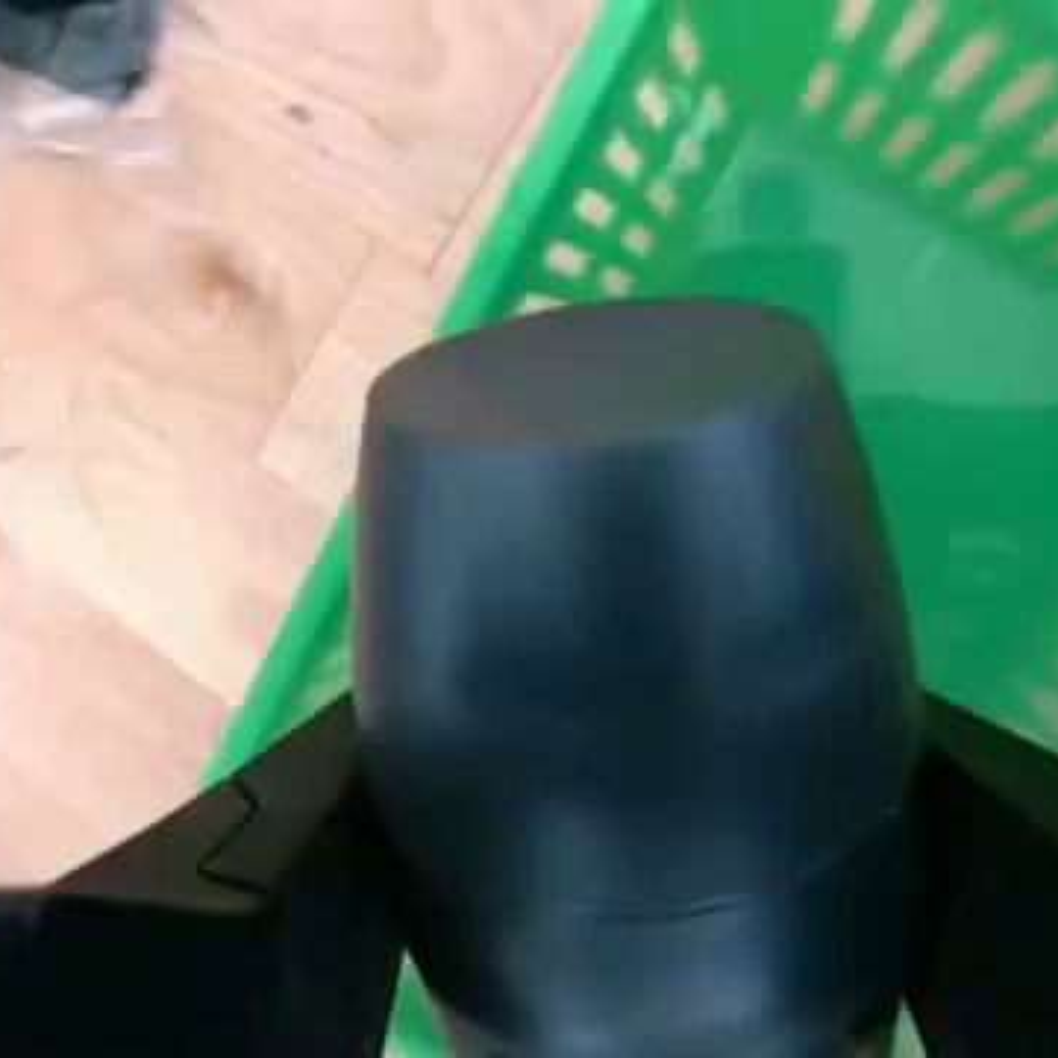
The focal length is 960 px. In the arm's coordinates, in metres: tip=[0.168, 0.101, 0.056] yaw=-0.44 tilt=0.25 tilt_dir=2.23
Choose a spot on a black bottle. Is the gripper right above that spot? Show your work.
Black bottle: at (630, 592)
Going straight down, the gripper lands at: (623, 698)
Gap right in the image ≈ 0.005 m
Gap up in the image ≈ 0.024 m
Image right, in the arm's axes = (cos(yaw), sin(yaw)) = (cos(-0.44), sin(-0.44)) = (0.905, -0.426)
Image up, in the arm's axes = (-sin(yaw), cos(yaw)) = (0.426, 0.905)
Move = gap right × image right + gap up × image up = 0.005 × (0.905, -0.426) + 0.024 × (0.426, 0.905) = (0.015, 0.020) m
New position = tip + move = (0.168, 0.101) + (0.015, 0.020) = (0.183, 0.121) m
Length of the move = √(0.015² + 0.020²) = 0.025 m
Lined up (within 0.02 m)? 0.025 ≥ 0.02, so no
